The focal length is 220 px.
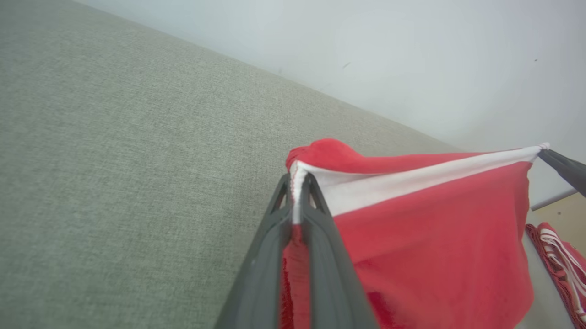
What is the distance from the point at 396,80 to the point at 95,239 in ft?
1.868

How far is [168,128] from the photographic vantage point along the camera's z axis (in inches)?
6.98

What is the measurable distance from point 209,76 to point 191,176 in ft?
0.452

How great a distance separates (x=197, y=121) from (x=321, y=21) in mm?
344

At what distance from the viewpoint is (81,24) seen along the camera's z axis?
210mm

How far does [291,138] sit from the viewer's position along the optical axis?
234 millimetres

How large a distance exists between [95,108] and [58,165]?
0.054 meters

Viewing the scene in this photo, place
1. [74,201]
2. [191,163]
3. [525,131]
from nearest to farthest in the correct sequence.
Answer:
1. [74,201]
2. [191,163]
3. [525,131]

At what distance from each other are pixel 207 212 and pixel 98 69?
0.163m

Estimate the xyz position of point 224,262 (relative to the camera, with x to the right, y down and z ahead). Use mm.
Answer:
(-43, 56, 139)

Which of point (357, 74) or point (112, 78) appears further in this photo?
point (357, 74)

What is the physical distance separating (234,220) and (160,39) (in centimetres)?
24.0

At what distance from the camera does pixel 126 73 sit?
0.193 m

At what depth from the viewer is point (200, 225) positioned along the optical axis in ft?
0.475

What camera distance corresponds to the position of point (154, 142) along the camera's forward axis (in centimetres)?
16.5

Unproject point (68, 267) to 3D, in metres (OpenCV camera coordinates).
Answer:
(-0.114, 0.047, 0.107)

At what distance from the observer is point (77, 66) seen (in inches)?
6.94

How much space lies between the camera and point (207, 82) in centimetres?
23.3

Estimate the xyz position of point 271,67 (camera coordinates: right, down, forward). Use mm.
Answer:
(-44, -226, 464)

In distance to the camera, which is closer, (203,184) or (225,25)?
(203,184)

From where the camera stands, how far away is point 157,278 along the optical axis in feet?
0.395

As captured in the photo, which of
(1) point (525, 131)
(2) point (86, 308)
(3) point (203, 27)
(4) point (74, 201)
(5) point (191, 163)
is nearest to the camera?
(2) point (86, 308)

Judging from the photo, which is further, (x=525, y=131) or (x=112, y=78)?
(x=525, y=131)
